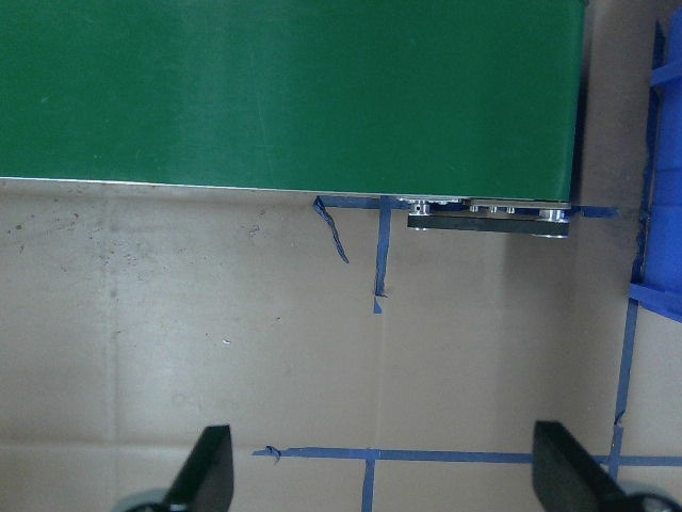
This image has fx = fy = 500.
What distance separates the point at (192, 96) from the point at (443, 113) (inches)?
approximately 7.4 in
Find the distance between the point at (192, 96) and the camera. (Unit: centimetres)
approximately 36.8 cm
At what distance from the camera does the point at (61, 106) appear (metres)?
approximately 0.366 m
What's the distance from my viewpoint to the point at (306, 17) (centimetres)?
approximately 36.3 cm
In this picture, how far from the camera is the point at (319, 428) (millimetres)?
approximately 473 mm
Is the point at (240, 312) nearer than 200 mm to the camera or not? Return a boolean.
false
